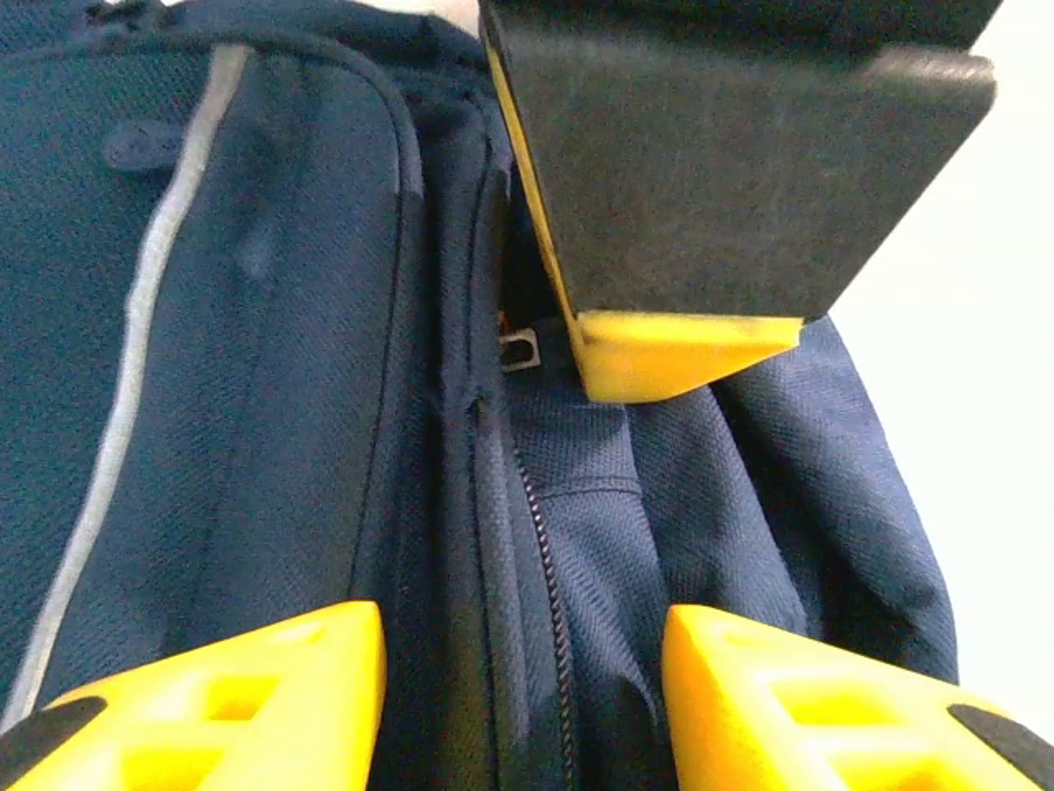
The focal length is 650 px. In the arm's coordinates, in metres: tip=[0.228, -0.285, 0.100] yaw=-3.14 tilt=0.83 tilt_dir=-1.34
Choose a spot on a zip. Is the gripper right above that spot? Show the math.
Zip: pixel (562, 635)
Where the gripper would land: (521, 637)
Gap right in the picture ≈ 0.006 m
Gap up in the picture ≈ 0.000 m
Picture right, in the arm's axes = (cos(yaw), sin(yaw)) = (cos(-3.14), sin(-3.14)) = (-1.000, -0.002)
Picture up, in the arm's axes = (-sin(yaw), cos(yaw)) = (0.002, -1.000)
Move = gap right × picture right + gap up × picture up = 0.006 × (-1.000, -0.002) + 0.000 × (0.002, -1.000) = (-0.006, 0.000) m
Target = tip + move = (0.228, -0.285) + (-0.006, 0.000) = (0.222, -0.285) m
Distance to move = √((-0.006)² + 0.000²) = 0.006 m
Lined up (within 0.02 m)? 0.006 < 0.02, so yes
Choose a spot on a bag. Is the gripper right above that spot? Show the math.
Bag: pixel (269, 251)
Where the gripper would land: (521, 637)
Gap right in the picture ≈ -0.055 m
Gap up in the picture ≈ 0.075 m
Picture right, in the arm's axes = (cos(yaw), sin(yaw)) = (cos(-3.14), sin(-3.14)) = (-1.000, -0.002)
Picture up, in the arm's axes = (-sin(yaw), cos(yaw)) = (0.002, -1.000)
Move = gap right × picture right + gap up × picture up = -0.055 × (-1.000, -0.002) + 0.075 × (0.002, -1.000) = (0.055, -0.075) m
Target = tip + move = (0.228, -0.285) + (0.055, -0.075) = (0.283, -0.360) m
Distance to move = √(0.055² + (-0.075)²) = 0.093 m
Lined up (within 0.02 m)? 0.093 ≥ 0.02, so no
